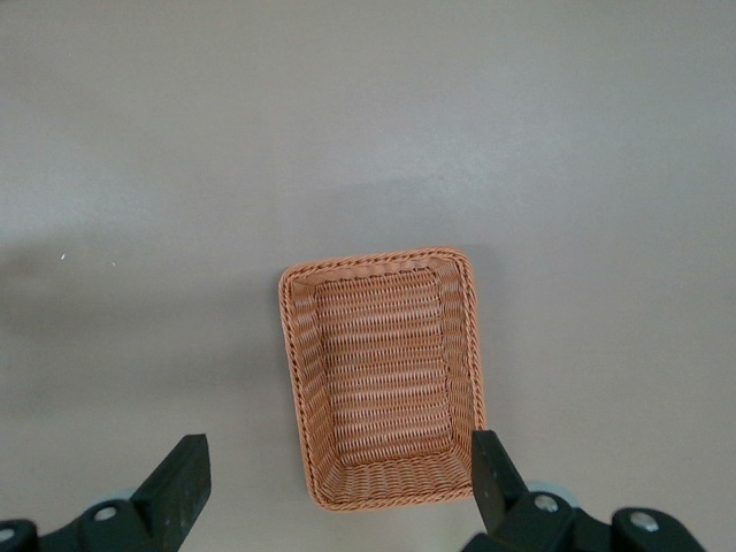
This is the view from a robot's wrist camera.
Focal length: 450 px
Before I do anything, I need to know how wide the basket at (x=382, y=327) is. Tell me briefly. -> Just about 24.1 centimetres.
